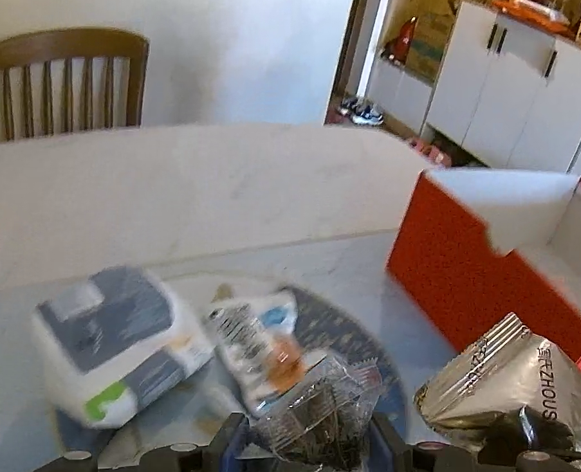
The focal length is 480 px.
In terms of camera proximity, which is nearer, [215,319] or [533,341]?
[533,341]

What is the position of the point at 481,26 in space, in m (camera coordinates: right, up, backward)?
(0.999, 1.167, -2.279)

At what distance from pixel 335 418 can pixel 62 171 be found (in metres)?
0.494

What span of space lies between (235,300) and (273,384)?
86mm

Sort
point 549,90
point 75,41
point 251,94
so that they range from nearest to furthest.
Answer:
point 75,41 → point 251,94 → point 549,90

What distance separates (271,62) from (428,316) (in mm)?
1124

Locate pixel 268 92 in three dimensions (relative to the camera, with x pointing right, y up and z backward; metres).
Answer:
(-0.067, 0.433, -1.409)

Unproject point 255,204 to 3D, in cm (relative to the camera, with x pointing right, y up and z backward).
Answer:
(-3.7, 3.4, -52.0)

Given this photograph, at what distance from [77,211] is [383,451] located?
1.416 feet

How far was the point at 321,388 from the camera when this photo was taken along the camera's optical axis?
14.2cm

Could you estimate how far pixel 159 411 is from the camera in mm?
289

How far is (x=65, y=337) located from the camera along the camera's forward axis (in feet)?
0.803

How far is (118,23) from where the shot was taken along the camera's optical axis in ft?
3.599

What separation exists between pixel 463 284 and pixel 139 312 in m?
0.249

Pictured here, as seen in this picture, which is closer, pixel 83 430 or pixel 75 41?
pixel 83 430

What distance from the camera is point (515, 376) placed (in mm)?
174

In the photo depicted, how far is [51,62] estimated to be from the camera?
1058 millimetres

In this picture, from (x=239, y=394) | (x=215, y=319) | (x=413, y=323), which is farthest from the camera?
(x=413, y=323)

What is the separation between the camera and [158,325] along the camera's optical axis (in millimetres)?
307

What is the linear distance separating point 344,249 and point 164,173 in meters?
0.226

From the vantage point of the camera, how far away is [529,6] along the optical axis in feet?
6.469

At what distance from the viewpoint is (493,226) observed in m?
0.500

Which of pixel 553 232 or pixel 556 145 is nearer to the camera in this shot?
pixel 553 232
